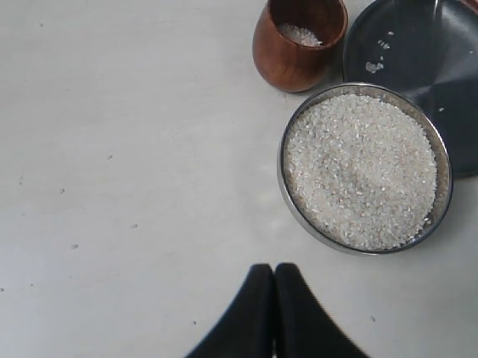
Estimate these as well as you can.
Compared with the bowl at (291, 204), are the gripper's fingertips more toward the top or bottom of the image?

bottom

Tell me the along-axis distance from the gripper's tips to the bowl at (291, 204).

0.173 metres

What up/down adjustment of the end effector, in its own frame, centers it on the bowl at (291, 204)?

0.045 metres down

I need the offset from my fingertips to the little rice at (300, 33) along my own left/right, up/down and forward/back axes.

0.027 metres to the right / 0.067 metres up / 0.307 metres forward

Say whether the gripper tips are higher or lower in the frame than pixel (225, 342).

higher

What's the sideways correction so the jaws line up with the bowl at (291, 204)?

0.014 metres to the right

